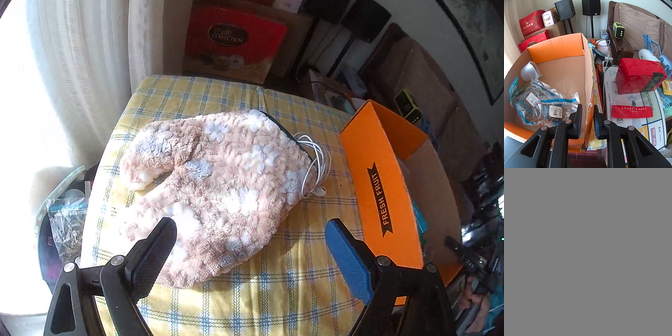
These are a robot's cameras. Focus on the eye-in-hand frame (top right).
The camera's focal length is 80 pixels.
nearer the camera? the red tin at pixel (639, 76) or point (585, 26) red tin at pixel (639, 76)
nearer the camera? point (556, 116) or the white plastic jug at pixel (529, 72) point (556, 116)
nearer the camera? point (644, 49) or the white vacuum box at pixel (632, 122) white vacuum box at pixel (632, 122)
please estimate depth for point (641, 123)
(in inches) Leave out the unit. 8.2
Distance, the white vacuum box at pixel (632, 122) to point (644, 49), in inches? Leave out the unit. 24.5
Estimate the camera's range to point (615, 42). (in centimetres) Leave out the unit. 42.8
